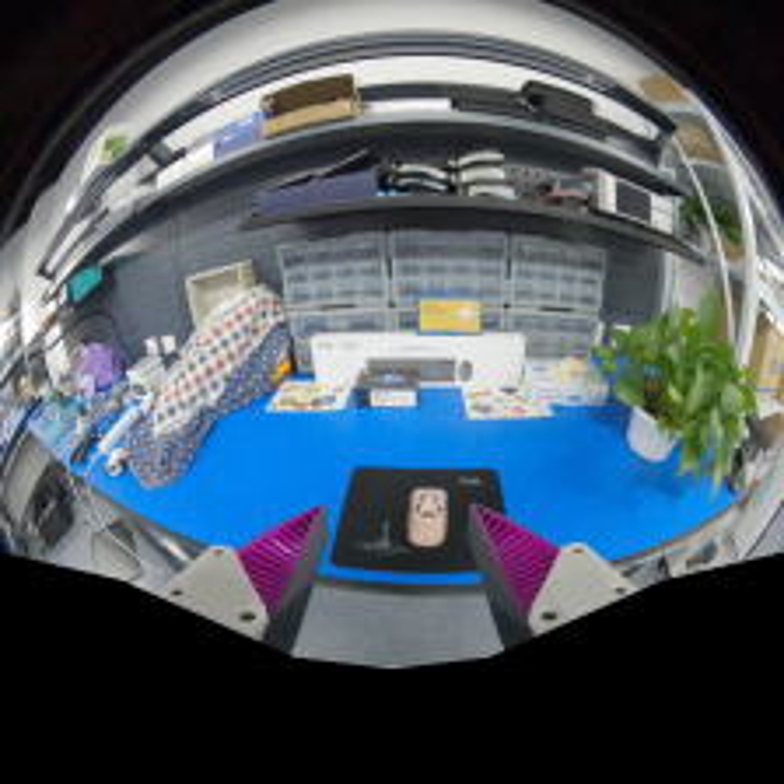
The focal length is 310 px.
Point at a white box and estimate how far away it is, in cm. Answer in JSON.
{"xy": [337, 358], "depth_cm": 77.7}
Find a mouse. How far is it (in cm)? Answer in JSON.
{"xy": [428, 519], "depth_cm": 42.1}
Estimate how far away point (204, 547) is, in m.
0.40
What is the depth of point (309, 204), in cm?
57.5
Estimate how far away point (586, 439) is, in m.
0.56
